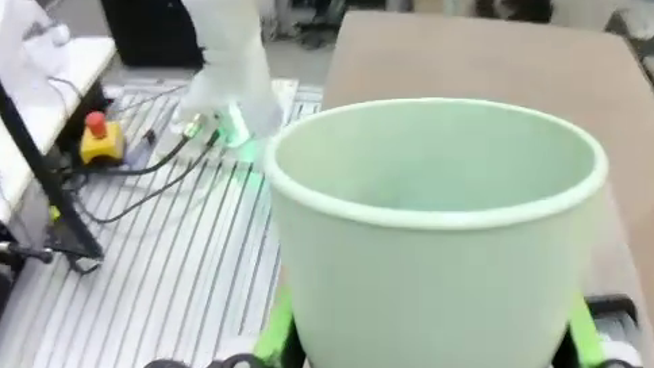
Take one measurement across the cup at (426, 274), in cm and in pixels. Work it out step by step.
Real size ≈ 6.0 cm
Opposite edges: (285, 274), (583, 274)
Apparent size = 583 − 285 = 298 px
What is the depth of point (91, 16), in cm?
282.4
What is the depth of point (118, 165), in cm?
82.1
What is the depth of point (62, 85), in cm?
81.3
